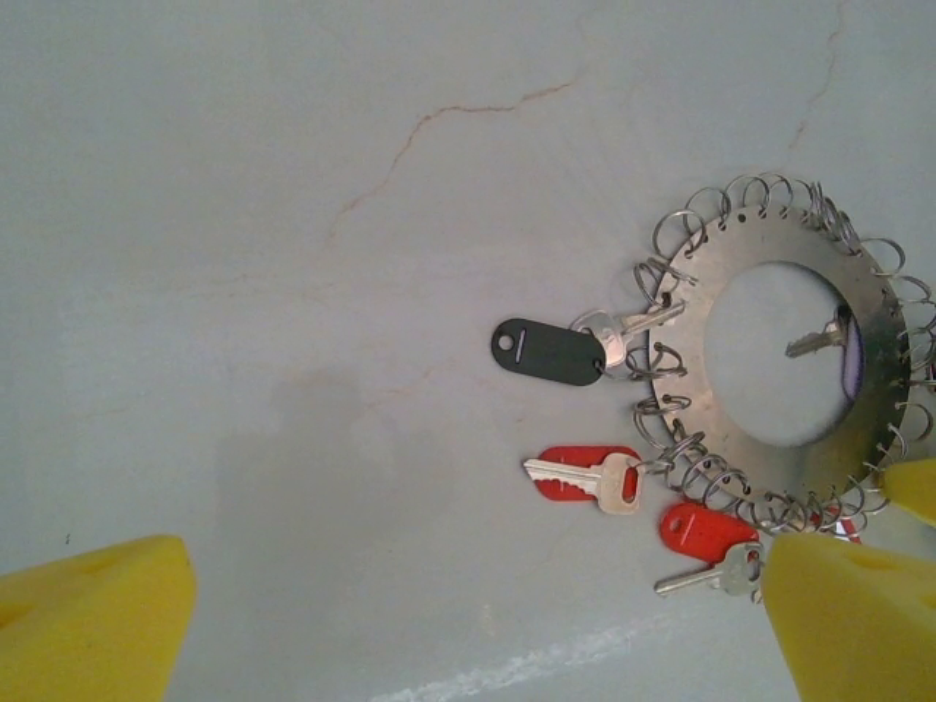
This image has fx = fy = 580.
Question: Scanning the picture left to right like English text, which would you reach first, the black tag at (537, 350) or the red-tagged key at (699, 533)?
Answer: the black tag

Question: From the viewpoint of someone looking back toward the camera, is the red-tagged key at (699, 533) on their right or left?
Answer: left

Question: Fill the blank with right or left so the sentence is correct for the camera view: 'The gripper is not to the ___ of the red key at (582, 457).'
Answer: right

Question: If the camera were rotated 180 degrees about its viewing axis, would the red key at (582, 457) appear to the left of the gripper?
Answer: yes

